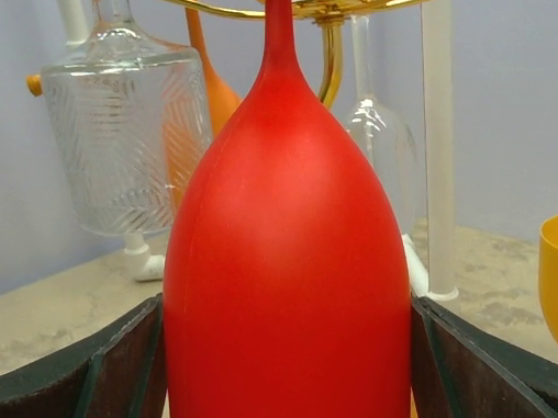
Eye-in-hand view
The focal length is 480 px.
Q: What depth would a depth sensor at the camera report for the surface at (173,306)? A rough figure will do.
A: 119 mm
Q: In three-dimensional space, how far apart are the surface at (257,121) and the surface at (173,306)? A rough figure will do.
A: 50 mm
Q: Camera-to-surface at (257,121) range? A rough figure will do.
A: 117 mm
Q: Measure the surface at (216,169) to the surface at (403,57), straight line. A rough figure will do.
A: 681 mm
Q: The surface at (408,294) vs the surface at (25,65): is the first one farther from the camera?
A: No
